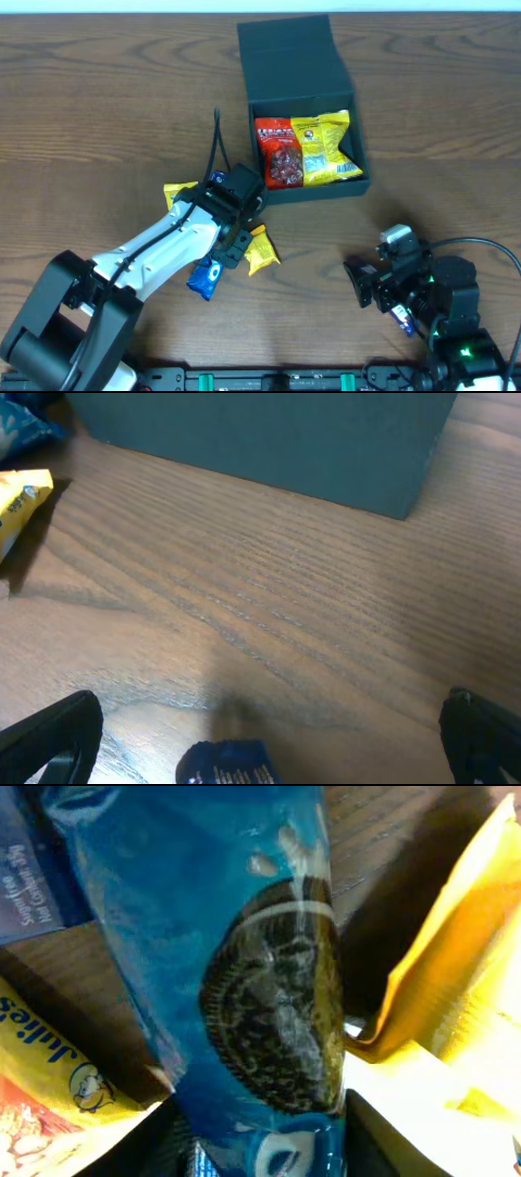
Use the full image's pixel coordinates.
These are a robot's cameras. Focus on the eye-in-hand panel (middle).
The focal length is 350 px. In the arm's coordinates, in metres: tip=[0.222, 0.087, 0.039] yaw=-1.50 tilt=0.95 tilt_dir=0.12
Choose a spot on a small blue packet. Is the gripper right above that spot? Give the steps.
Small blue packet: at (234, 766)
Where the gripper would land: (276, 739)
Offset right in the picture ~ -0.014 m
Offset up in the picture ~ -0.011 m
Picture right, in the arm's axes = (cos(yaw), sin(yaw)) = (cos(-1.50), sin(-1.50)) = (0.071, -0.997)
Picture up, in the arm's axes = (-sin(yaw), cos(yaw)) = (0.997, 0.071)
Move = offset right * picture right + offset up * picture up = -0.014 * (0.071, -0.997) + (-0.011) * (0.997, 0.071) = (-0.012, 0.013) m
Goal = tip + move = (0.222, 0.087) + (-0.012, 0.013) = (0.210, 0.100) m
Length of the move = sqrt((-0.012)**2 + 0.013**2) = 0.018 m
Lined up (within 0.02 m)? 0.018 < 0.02, so yes
